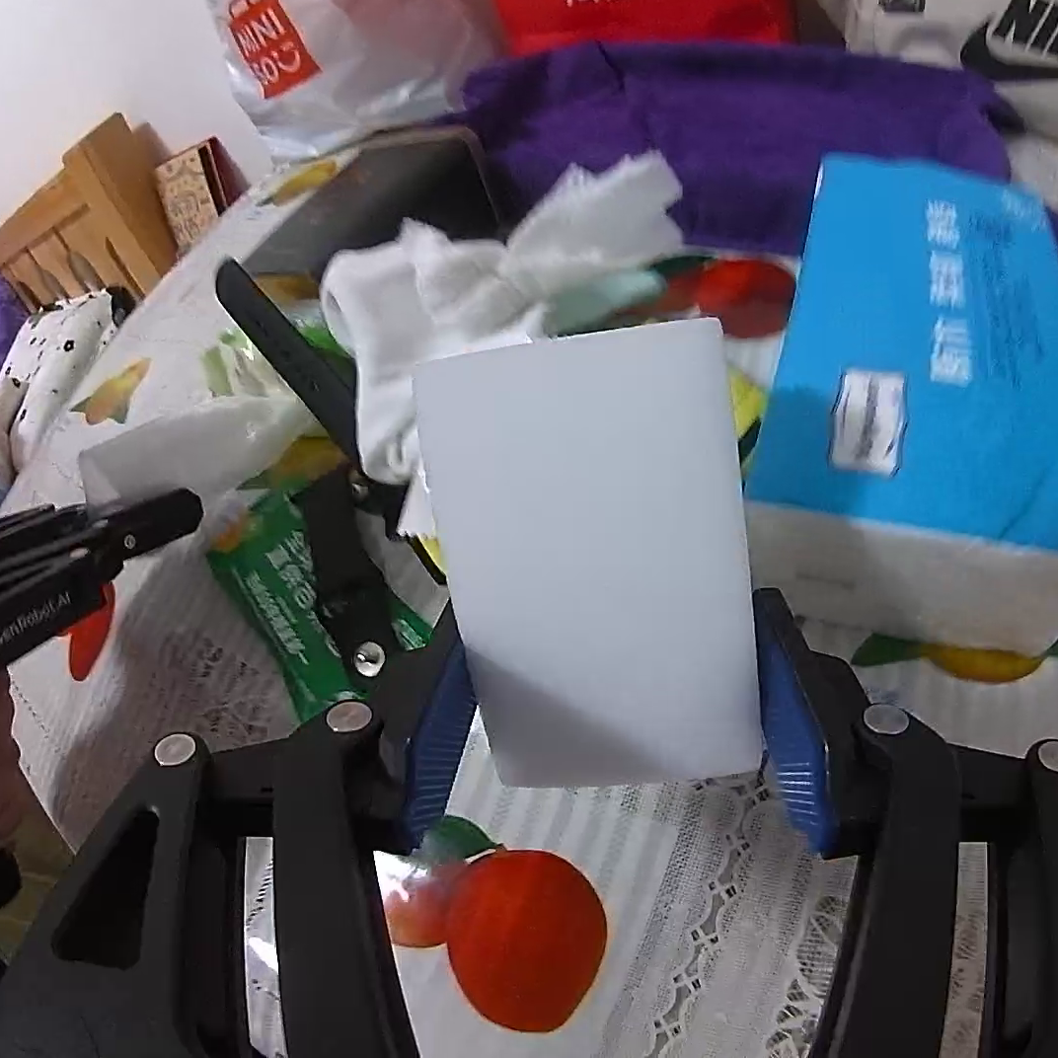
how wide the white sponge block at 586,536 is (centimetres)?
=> My estimate is 4.9 cm.
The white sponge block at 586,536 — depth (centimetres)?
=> Maybe 9.5 cm.
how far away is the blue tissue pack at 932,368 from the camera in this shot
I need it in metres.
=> 0.128 m.
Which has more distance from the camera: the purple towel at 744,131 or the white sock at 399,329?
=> The purple towel is more distant.
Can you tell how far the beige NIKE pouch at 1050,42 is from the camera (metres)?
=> 0.248 m from the camera.
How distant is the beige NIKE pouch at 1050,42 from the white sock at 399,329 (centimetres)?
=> 41.4 cm or so.
